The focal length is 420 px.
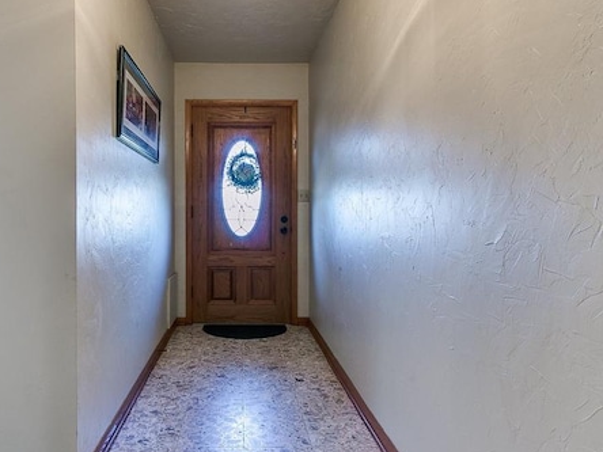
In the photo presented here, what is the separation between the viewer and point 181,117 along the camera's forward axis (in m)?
3.66

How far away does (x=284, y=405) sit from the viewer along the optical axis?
2.24 meters

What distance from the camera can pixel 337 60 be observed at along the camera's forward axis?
2674 mm

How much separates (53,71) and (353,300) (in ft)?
5.83

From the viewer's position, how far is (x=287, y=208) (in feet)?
12.7

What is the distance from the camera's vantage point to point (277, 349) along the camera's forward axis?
10.4 feet

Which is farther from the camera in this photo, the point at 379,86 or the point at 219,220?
the point at 219,220

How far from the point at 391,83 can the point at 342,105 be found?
0.85 meters

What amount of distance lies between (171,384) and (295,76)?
2.78 metres

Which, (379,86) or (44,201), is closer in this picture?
(44,201)

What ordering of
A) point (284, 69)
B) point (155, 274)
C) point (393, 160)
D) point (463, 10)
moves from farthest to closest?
point (284, 69) > point (155, 274) > point (393, 160) > point (463, 10)

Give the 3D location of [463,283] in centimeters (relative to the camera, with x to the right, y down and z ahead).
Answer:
(44, 15, 121)

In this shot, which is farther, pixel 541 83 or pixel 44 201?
pixel 44 201

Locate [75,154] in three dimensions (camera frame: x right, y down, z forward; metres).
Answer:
(-0.80, -0.25, 1.38)

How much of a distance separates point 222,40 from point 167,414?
2631 mm

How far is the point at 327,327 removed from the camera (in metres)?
3.04

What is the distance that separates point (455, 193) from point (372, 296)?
871mm

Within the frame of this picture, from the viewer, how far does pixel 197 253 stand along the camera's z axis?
3.78 m

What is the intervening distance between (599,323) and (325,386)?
194 centimetres

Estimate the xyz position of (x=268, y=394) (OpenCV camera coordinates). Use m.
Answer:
(-0.20, 0.94, 2.36)

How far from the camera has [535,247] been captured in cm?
92

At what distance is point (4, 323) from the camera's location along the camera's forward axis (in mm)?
1372

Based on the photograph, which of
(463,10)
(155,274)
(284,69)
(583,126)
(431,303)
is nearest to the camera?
(583,126)
